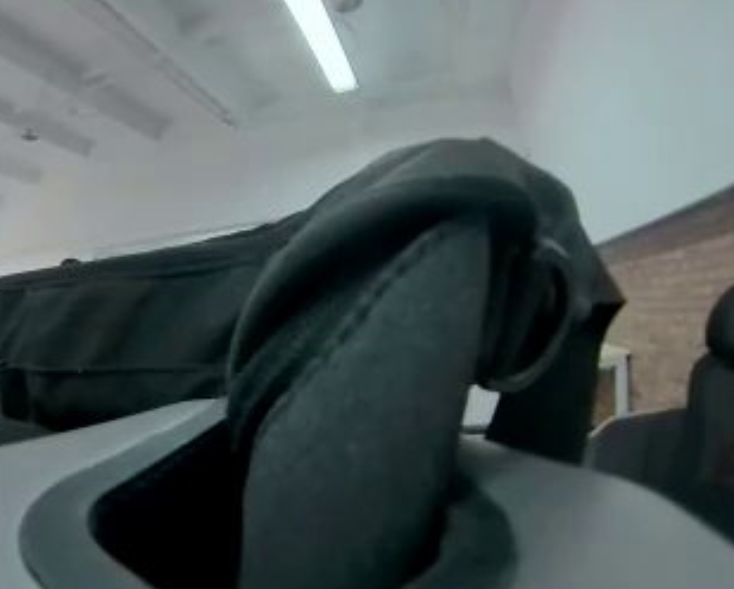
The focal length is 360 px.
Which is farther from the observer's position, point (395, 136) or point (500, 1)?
point (395, 136)

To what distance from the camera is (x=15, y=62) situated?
5.146 feet

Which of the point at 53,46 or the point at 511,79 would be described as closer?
the point at 53,46

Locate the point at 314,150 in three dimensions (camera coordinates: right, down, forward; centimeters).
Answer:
(-46.9, -138.6, 326.6)

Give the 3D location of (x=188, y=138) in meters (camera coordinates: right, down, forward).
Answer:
(-1.959, -1.739, 3.425)

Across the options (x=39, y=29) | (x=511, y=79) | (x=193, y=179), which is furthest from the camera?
(x=193, y=179)

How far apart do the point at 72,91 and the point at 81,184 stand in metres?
1.919

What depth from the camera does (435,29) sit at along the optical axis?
2.256 m

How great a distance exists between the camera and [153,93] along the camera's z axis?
107.21 inches

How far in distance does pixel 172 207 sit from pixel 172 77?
1.552 metres

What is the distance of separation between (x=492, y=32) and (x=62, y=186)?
5416 mm

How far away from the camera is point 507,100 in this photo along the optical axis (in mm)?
3012

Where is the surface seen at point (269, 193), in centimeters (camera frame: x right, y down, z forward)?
(-93.8, -99.0, 333.5)

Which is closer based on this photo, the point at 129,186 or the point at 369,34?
the point at 369,34

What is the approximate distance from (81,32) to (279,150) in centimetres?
211.1

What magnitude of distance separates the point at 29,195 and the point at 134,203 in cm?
239.0

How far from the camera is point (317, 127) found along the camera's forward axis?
3253mm

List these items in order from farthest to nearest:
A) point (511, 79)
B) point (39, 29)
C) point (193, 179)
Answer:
point (193, 179)
point (511, 79)
point (39, 29)

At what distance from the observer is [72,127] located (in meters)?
2.827

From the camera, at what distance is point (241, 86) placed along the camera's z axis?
288.0cm

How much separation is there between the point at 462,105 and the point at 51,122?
167.38 inches

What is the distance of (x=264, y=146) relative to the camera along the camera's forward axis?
10.919 feet

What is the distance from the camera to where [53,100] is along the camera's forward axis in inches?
89.49
